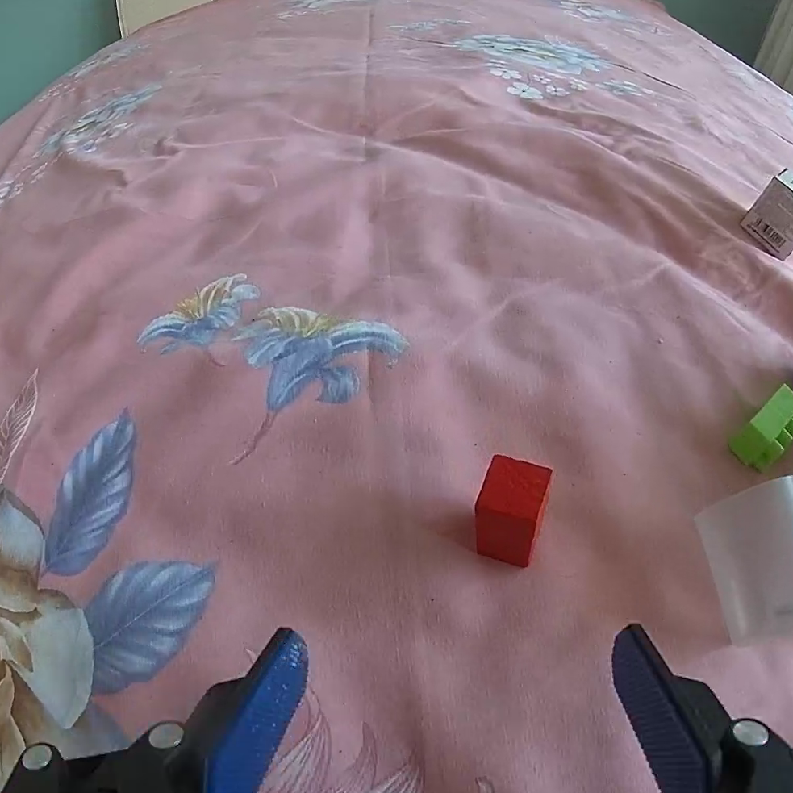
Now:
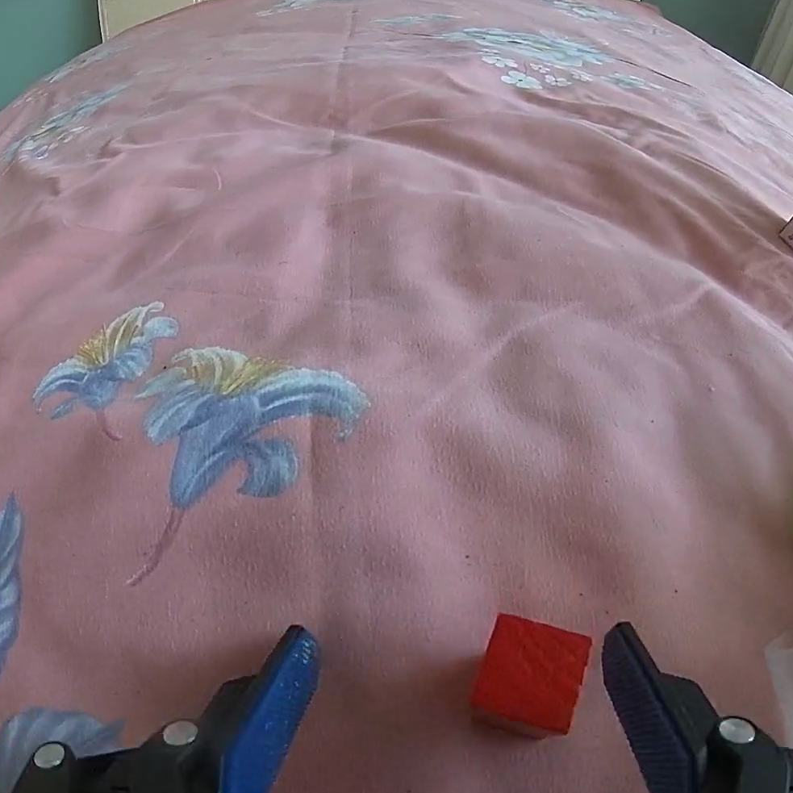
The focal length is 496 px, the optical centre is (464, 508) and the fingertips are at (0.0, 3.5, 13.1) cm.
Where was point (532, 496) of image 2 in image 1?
[520, 405]
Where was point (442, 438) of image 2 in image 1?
[458, 367]
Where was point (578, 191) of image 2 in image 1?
[565, 192]
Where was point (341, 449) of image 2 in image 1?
[390, 373]
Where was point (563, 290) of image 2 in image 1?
[548, 269]
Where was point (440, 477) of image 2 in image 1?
[457, 392]
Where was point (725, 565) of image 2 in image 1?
[665, 461]
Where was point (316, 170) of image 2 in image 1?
[356, 174]
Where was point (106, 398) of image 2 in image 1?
[206, 341]
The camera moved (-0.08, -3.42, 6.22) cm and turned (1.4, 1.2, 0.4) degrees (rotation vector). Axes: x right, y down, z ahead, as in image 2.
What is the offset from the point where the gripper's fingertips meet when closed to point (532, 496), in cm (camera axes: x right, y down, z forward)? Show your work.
Match in image 1: (520, 405)
Lens distortion: small
Without the rotation = (520, 405) rotated by (-1.4, -1.2, -0.4) degrees = (509, 417)
Shift in y = 417 - 496 = -79 px
Pixels from centre = 417 - 508 = -91 px
Depth = (focal length * move down - pixels from centre * move ahead) / shift = (496 * (-3.42) - (-91) * 6.22) / (-79) = (-1696.32 - (-566.02)) / (-79) = -1130.3 / (-79) = 14.3 cm
Right of the camera = (x - centre x) * depth / focal length = (532 - 464) * 14.3 / 496 = 2.0 cm
Down from the camera = (y - centre y) * depth / focal length = (496 - 508) * 14.3 / 496 = -0.3 cm
Offset = (right, down, depth) - fingertips = (2.0, -0.3, 14.3) - (0.0, 3.5, 13.1) = (2.0, -3.8, 1.2) cm
Between the fingers? no
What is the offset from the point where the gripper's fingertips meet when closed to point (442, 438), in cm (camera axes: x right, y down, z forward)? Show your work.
Match in image 1: (458, 367)
Lens distortion: too large to triangulate
Estimated depth ≈ 14.6 cm
Right of the camera = (x - centre x) * depth / focal length = (442 - 464) * 14.6 / 496 = -0.6 cm
Down from the camera = (y - centre y) * depth / focal length = (438 - 508) * 14.6 / 496 = -2.1 cm
Offset = (right, down, depth) - fingertips = (-0.6, -2.1, 14.6) - (0.0, 3.5, 13.1) = (-0.6, -5.6, 1.5) cm
Between the fingers? no
